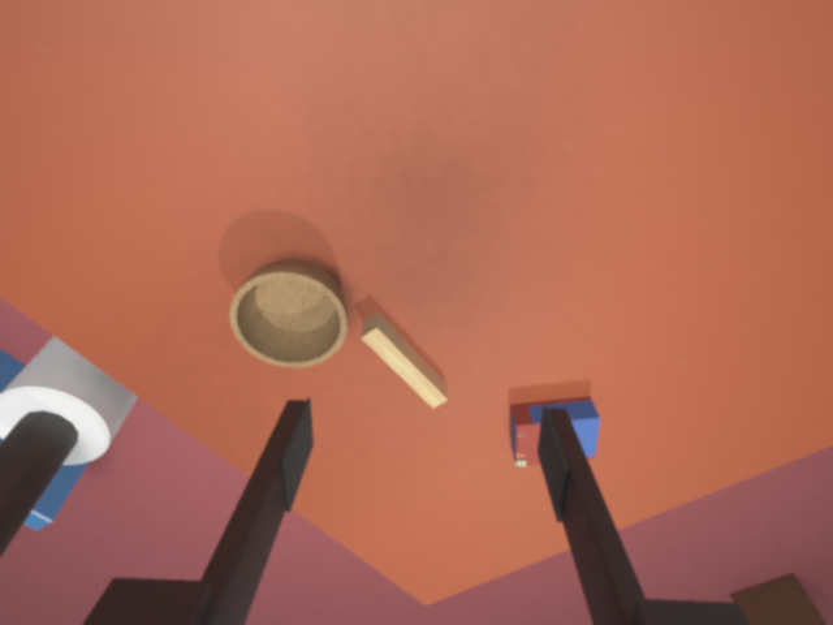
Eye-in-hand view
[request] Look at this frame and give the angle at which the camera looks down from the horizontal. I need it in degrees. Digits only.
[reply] 56
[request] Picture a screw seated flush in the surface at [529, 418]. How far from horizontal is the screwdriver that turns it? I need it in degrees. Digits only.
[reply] 2
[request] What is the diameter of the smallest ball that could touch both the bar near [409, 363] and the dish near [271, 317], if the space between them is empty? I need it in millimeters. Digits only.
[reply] 14
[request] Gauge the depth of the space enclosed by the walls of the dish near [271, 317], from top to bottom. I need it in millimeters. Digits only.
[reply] 30
